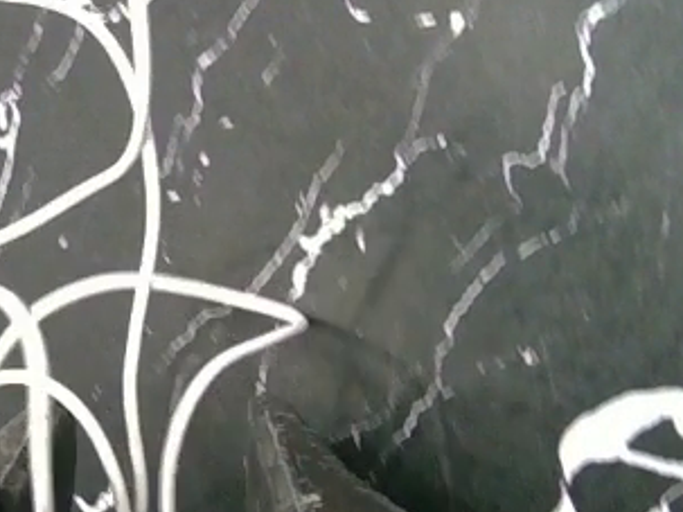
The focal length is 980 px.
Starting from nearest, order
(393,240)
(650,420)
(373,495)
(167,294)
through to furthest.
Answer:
1. (373,495)
2. (650,420)
3. (393,240)
4. (167,294)

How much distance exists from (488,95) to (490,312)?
0.106 feet

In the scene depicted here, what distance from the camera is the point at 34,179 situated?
201 mm

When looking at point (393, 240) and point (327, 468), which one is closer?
point (327, 468)

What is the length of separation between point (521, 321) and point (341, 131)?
4.4 cm

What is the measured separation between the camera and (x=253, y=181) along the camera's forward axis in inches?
6.70

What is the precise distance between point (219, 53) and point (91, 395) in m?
0.069

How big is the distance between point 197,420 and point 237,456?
0.036 ft

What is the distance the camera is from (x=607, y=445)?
132 millimetres

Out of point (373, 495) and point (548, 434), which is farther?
point (548, 434)

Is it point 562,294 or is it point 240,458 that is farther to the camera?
point 240,458

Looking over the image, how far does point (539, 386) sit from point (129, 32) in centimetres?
10.8

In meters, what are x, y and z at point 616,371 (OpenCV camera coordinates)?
(0.035, 0.015, 0.134)

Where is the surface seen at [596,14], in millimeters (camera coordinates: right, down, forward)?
(35, -34, 144)

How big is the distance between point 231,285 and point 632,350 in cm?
6.8

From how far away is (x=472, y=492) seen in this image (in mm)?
140

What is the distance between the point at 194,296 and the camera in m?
0.172

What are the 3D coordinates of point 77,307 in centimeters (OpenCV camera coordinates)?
(-5.2, 1.0, 18.7)

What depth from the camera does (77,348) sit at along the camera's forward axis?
0.608ft

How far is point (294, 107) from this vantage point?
169 millimetres

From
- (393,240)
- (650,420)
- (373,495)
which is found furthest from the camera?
(393,240)

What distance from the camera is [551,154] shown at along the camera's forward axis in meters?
0.144

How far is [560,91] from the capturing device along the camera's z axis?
0.145m
